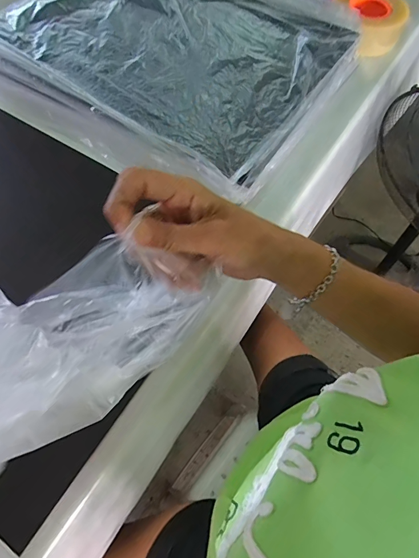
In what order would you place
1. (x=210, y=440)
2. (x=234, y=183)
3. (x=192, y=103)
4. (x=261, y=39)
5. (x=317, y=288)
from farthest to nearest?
(x=210, y=440) > (x=261, y=39) > (x=192, y=103) > (x=234, y=183) > (x=317, y=288)

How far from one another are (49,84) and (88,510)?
1.773ft

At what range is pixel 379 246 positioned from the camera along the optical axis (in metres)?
1.521

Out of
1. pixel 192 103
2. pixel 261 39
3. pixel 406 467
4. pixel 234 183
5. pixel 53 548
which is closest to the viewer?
pixel 406 467

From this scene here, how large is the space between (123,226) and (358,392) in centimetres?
19.3

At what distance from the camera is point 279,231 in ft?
0.907

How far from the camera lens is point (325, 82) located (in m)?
0.565

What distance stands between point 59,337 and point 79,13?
63.2cm

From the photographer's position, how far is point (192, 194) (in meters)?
0.242

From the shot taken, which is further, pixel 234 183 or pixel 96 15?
pixel 96 15

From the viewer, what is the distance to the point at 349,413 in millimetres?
261

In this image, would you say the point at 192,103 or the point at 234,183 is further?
the point at 192,103

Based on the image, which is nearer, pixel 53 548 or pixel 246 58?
pixel 53 548

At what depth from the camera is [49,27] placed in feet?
2.017

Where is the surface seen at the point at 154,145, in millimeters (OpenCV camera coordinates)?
(-73, -178, 502)

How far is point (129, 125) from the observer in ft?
1.649

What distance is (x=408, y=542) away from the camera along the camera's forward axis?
0.583 ft

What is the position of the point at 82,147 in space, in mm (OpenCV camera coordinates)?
(-185, -192, 549)

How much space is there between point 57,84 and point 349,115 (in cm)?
44.1

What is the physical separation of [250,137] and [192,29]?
0.263 metres

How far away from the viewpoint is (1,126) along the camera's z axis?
1.914 ft

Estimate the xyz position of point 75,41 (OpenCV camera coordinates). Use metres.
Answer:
(-0.216, -0.382, 0.597)

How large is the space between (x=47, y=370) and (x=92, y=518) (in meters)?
0.250
